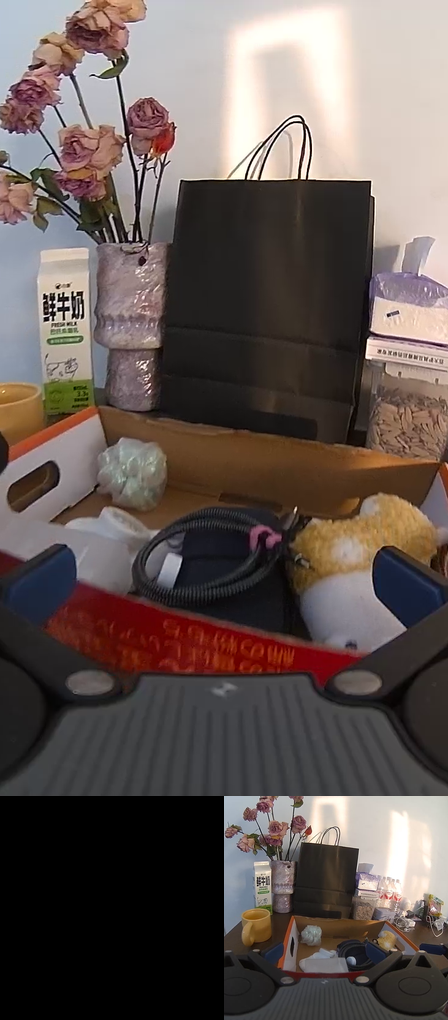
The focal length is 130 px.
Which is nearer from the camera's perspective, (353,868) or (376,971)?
(376,971)

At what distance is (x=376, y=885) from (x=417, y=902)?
17.71 inches

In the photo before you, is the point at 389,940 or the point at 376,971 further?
the point at 389,940

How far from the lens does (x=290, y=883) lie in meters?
0.525

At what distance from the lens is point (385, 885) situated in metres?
0.674

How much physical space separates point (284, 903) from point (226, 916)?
508 mm

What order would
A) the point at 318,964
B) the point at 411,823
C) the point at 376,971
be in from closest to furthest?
the point at 376,971 < the point at 318,964 < the point at 411,823

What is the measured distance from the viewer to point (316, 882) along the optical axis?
0.542m

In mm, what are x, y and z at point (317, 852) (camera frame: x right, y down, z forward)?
(-78, -234, 509)

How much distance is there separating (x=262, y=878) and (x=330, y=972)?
436 mm

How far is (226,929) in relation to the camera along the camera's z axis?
2.146 feet

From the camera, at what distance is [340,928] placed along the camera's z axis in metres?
0.419

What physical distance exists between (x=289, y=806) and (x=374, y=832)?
18.87 inches

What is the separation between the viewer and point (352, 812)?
545 mm

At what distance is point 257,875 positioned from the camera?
42.8 cm

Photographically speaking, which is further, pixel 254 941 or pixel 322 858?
pixel 322 858

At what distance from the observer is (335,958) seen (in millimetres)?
251

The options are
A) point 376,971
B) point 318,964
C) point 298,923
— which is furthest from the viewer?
point 298,923

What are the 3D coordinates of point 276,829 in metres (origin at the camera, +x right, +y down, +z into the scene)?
(-0.200, -0.278, 0.350)

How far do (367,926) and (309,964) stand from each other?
10.66 inches

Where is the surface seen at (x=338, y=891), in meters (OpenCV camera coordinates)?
(0.010, -0.072, 0.562)

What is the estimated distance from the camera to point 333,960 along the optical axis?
0.803ft

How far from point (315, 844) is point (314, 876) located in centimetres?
14.5
